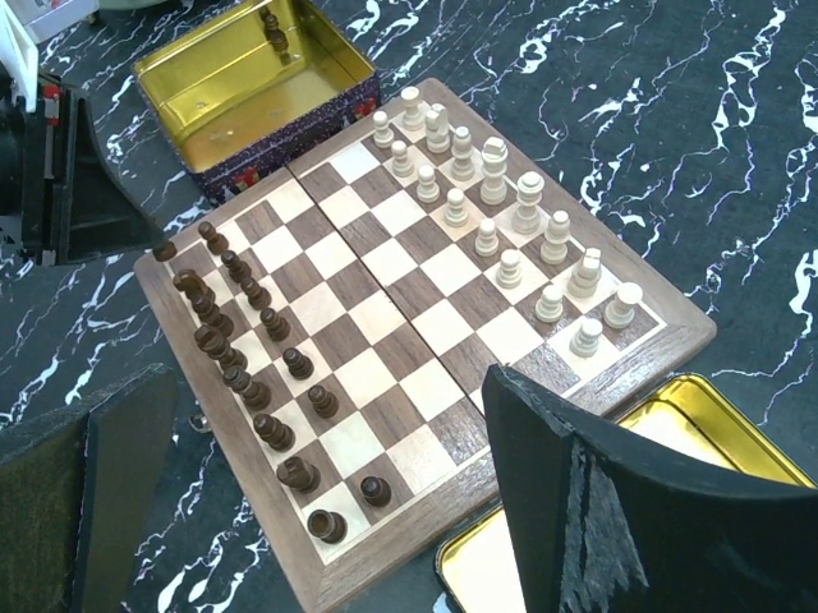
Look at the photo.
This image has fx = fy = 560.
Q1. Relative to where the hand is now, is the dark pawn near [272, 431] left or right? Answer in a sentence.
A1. To reach the dark pawn near [272, 431], the hand has to go left.

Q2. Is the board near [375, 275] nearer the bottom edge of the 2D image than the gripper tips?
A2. No.

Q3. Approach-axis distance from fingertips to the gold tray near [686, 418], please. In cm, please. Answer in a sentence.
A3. For the fingertips to be even with the gold tray near [686, 418], the arm must advance 7.2 centimetres.

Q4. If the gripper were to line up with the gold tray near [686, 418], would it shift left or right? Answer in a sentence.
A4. For alignment with the gold tray near [686, 418], the direction of travel is right.

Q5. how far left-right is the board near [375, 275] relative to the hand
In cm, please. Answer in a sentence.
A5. The lateral offset of the board near [375, 275] from the gripper fingertips is 2.4 centimetres right.

